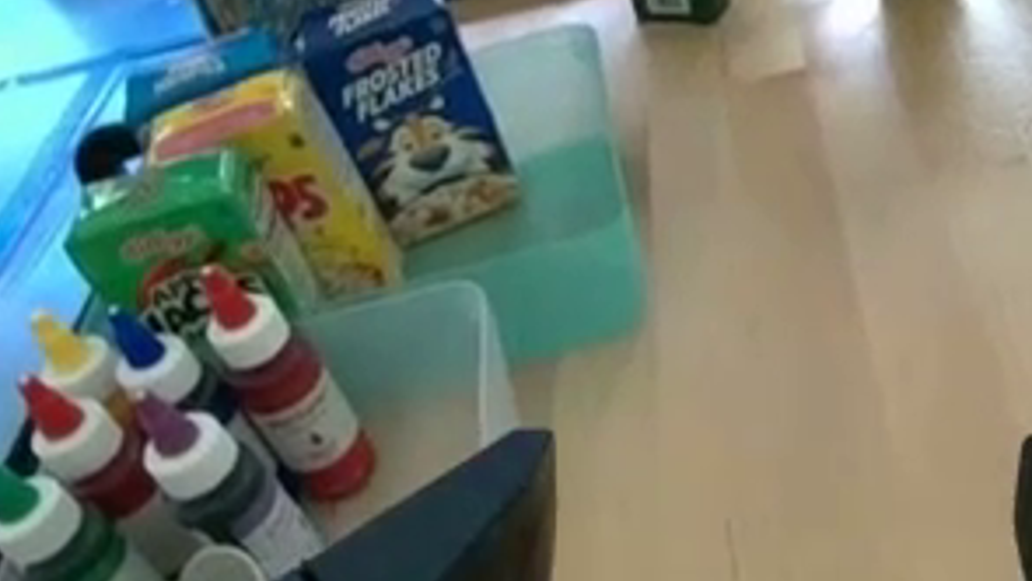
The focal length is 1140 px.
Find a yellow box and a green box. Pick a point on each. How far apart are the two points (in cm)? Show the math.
Yellow box: at (260, 117), depth ≈ 48.8 cm
Green box: at (173, 218), depth ≈ 45.8 cm
Difference across the image ≈ 5.2 cm
Depth difference = 48.8 − 45.8 = 3.0 cm
Distance = √(difference across the image² + depth difference²) = √(5.2² + 3.0²) = 6.0 cm
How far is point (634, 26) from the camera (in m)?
0.73
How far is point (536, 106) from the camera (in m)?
0.63
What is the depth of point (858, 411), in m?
0.46
